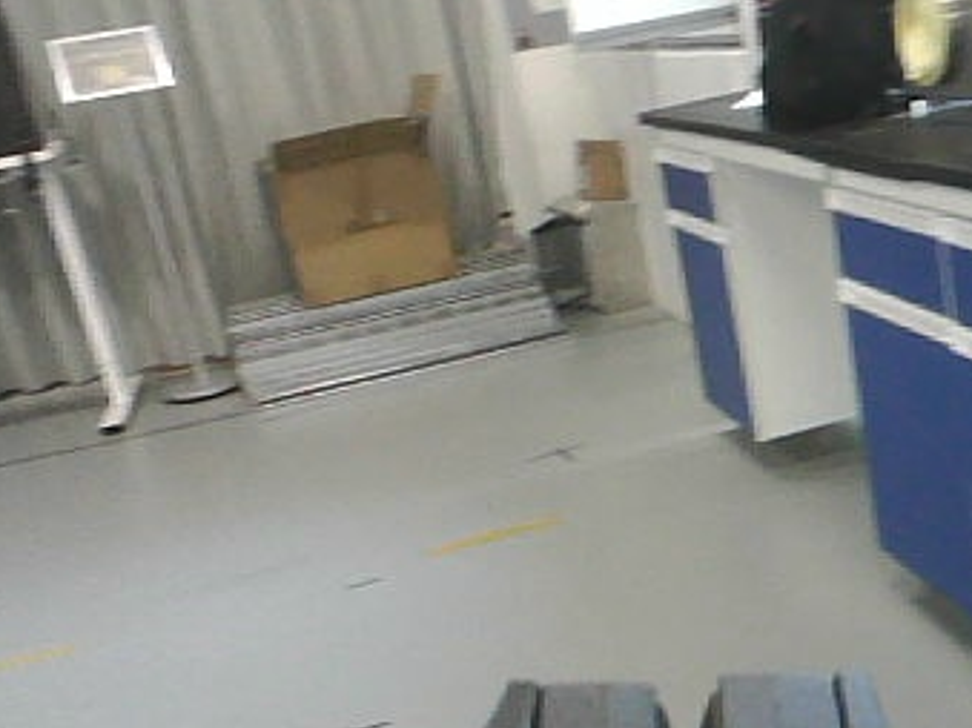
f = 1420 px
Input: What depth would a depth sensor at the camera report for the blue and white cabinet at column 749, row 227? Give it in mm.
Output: 2792 mm
